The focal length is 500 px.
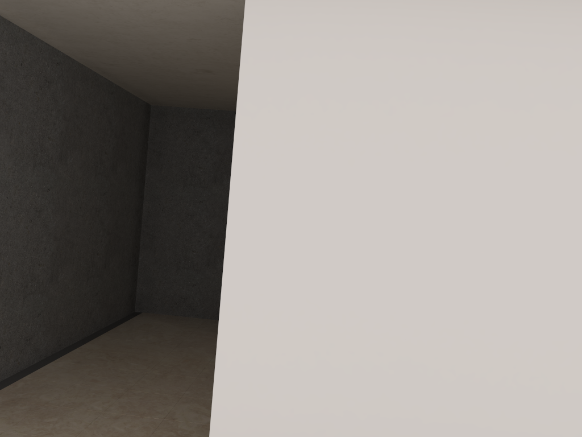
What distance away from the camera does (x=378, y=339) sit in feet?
7.00

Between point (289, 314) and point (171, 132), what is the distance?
4375mm

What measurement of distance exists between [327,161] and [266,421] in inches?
45.1

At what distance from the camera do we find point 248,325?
217 cm

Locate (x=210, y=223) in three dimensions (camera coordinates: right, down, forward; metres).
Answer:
(-0.96, 0.06, 6.02)

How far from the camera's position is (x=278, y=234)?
216 cm

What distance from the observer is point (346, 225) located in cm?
213

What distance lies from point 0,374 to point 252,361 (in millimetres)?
2438

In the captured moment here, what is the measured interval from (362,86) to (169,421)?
238 centimetres

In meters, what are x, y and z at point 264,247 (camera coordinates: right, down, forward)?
(-0.11, 0.13, 2.16)

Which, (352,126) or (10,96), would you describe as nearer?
(352,126)

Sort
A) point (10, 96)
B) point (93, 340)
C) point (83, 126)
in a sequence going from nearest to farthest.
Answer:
point (10, 96), point (83, 126), point (93, 340)

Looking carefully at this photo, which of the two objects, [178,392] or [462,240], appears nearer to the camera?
[462,240]

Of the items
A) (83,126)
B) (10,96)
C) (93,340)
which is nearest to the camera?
(10,96)

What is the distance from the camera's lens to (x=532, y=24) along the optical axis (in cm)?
207

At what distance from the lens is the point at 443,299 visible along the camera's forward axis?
6.92ft

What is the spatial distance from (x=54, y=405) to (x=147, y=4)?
8.45 feet

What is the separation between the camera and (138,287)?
610 cm

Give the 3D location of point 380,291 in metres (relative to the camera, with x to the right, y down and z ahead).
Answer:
(0.38, 0.31, 2.13)

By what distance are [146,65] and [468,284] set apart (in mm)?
3284

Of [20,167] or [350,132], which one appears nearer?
[350,132]

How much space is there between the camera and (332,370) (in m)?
2.15

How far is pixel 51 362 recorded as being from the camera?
408 centimetres
